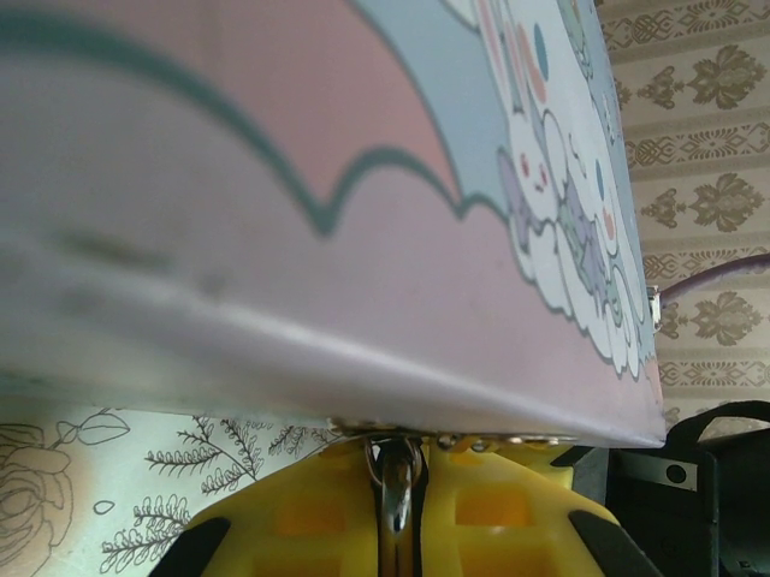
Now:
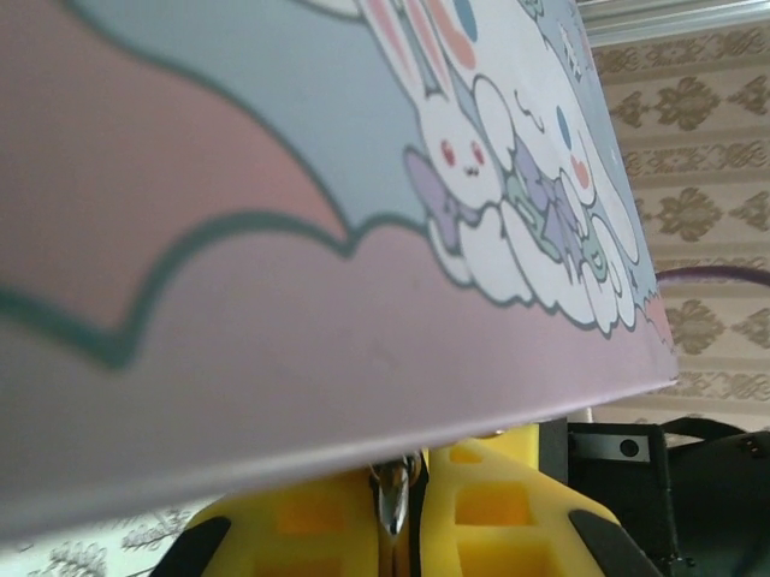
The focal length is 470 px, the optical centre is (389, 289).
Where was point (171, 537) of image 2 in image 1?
[247, 476]
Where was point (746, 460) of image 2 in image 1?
out of view
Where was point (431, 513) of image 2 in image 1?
on the gripper
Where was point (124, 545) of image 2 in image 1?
[204, 490]
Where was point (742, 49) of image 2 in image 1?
out of view
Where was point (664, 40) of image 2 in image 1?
out of view
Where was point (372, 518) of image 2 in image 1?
on the gripper
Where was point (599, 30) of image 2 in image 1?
out of view
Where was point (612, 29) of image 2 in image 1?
out of view
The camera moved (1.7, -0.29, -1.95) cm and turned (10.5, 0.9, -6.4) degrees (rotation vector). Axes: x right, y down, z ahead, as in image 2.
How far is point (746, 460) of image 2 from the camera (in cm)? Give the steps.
In image 1: out of view, so can't triangulate
Estimated depth: about 19.5 cm
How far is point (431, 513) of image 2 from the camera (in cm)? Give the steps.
In image 1: it moves with the camera, so can't triangulate
Estimated depth: about 6.4 cm
